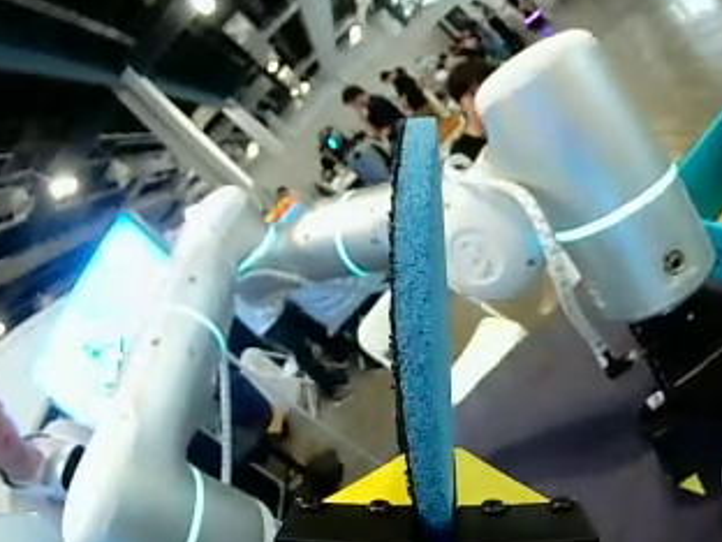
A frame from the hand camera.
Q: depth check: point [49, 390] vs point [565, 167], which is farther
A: point [49, 390]
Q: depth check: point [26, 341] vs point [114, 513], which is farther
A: point [26, 341]
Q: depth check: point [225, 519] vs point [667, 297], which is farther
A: point [225, 519]
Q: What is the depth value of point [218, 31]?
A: 705.8 centimeters
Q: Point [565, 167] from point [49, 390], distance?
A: 253.3 centimeters
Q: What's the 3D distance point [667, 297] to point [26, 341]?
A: 404.1 centimeters
